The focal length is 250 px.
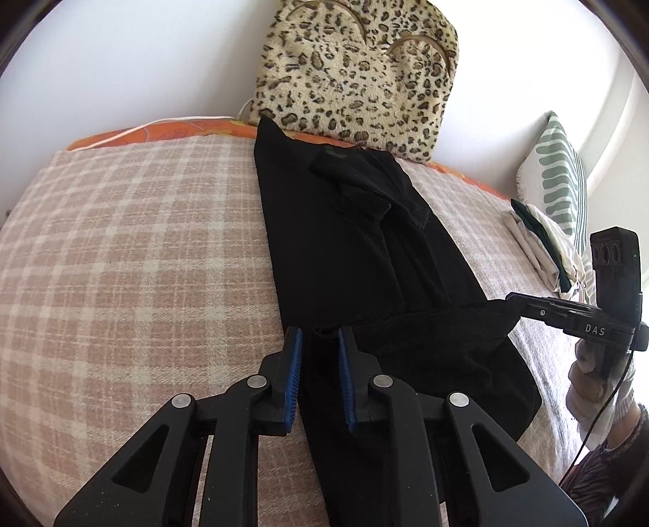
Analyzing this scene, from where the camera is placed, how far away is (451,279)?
0.648 feet

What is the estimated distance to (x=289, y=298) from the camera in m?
0.15

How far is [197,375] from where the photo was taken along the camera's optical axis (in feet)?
0.34

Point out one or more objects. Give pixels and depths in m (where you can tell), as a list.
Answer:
- green striped pillow (562,182)
- leopard cushion (352,72): 0.287 m
- plaid blanket (142,263): 0.131 m
- long black garment (344,243): 0.184 m

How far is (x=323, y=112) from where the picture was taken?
1.037ft

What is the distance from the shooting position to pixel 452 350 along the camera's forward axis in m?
0.14

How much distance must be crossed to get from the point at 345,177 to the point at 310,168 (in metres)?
0.04

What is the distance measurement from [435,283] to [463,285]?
4.2cm

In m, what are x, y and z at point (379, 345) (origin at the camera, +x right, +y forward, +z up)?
(0.035, 0.138, -0.045)

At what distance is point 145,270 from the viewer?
0.13 metres

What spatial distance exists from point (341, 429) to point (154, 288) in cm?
12.8

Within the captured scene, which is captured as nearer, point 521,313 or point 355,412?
point 355,412

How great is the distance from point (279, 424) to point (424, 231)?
8.34 inches

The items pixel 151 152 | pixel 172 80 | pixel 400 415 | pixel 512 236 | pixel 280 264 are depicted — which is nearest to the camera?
pixel 400 415

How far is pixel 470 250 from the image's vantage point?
25.2 cm

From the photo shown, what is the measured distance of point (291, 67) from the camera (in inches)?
10.58

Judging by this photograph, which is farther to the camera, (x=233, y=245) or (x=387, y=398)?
(x=233, y=245)

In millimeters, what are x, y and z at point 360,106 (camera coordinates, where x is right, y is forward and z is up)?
(63, 324, 250)
